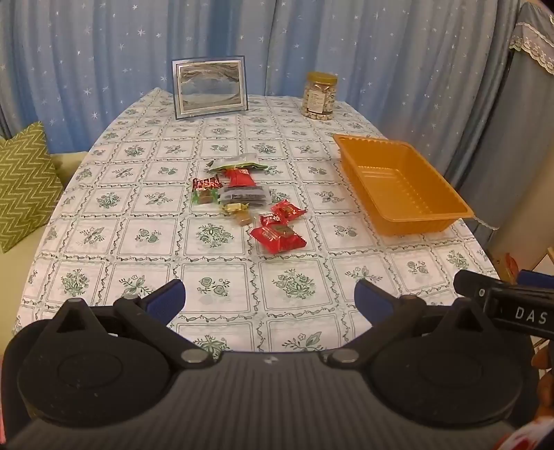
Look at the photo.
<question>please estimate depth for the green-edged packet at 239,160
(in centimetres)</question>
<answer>about 49.3 centimetres</answer>
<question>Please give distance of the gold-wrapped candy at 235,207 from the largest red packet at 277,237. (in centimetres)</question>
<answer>about 9.6 centimetres</answer>
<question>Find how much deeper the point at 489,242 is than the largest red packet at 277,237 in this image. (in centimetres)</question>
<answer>about 83.6 centimetres</answer>
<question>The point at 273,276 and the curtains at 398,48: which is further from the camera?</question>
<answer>the curtains at 398,48</answer>
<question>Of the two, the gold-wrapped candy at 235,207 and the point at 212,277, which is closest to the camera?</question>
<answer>the point at 212,277</answer>
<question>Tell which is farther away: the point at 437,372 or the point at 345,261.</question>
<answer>the point at 345,261</answer>
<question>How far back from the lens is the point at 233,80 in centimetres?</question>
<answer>about 67.4 centimetres</answer>
